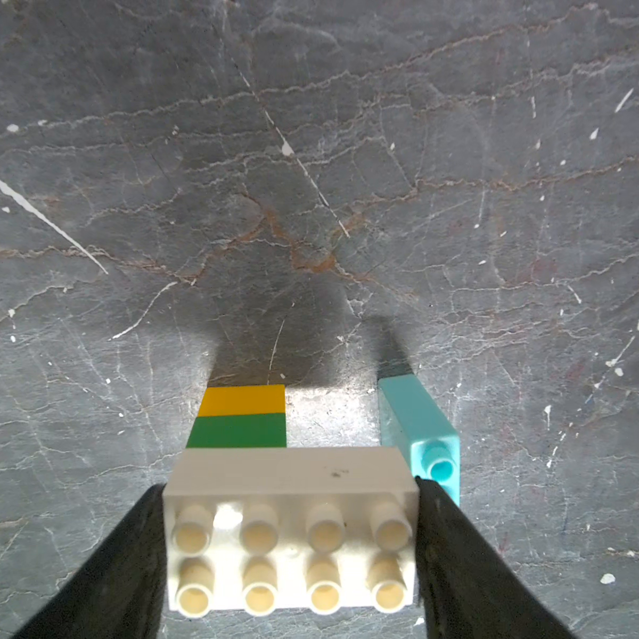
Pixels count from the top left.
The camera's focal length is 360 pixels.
> Moving from the green brick at (235, 431) to the light blue brick at (416, 424), does the horizontal pixel coordinate increase?
Yes.
> If the camera fired its flash, would the yellow brick at (235, 400) catch less of that light than the white lego brick at (245, 500)?
Yes.
> Suppose the green brick at (235, 431) stays put and the light blue brick at (416, 424) is blown away from it. Would the light blue brick at (416, 424) drift to the right in the photo?
Yes.
